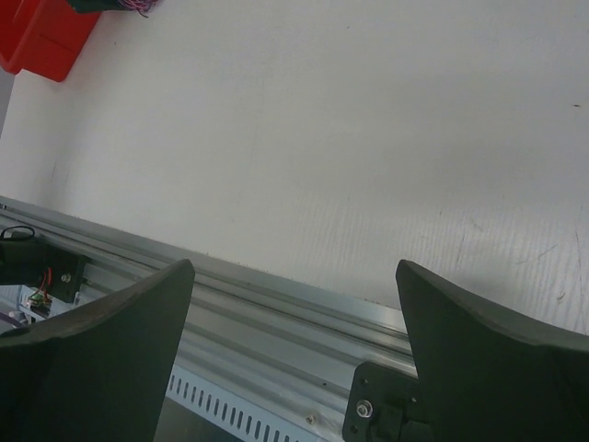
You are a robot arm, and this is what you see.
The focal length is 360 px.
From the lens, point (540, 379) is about 0.062 meters away.
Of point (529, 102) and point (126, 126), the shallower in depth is point (529, 102).
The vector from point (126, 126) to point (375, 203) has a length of 0.374 meters.
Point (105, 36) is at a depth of 0.551 meters.
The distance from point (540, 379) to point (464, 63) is 0.308 meters.
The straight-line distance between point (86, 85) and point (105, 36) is 0.081 meters.
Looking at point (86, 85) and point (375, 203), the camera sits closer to point (375, 203).
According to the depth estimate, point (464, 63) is 0.302 meters from the camera.
